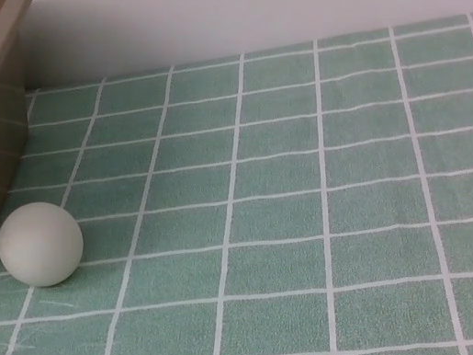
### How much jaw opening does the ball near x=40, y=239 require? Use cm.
3.9 cm.

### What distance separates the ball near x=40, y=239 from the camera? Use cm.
38.0 cm.

